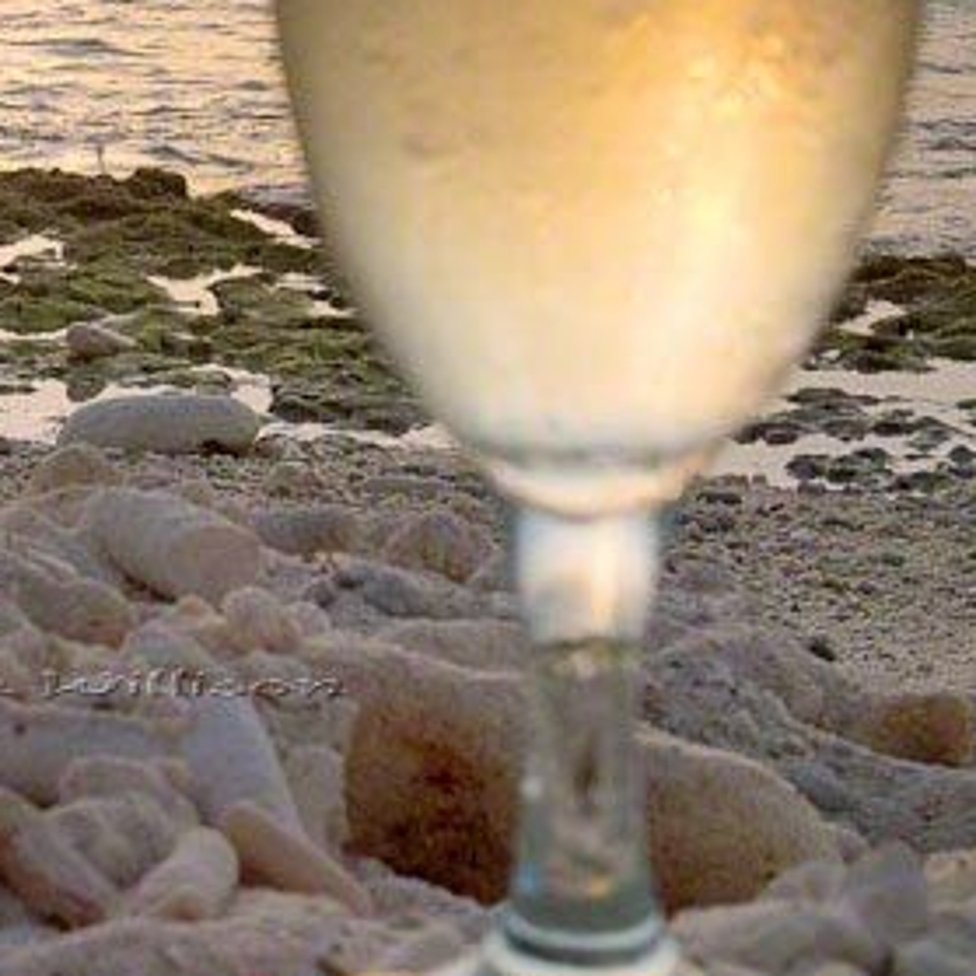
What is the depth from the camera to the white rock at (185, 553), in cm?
64.9
